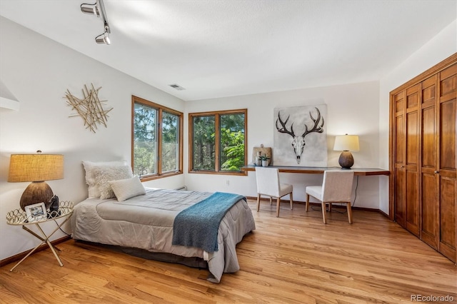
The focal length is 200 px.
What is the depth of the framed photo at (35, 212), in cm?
198.9
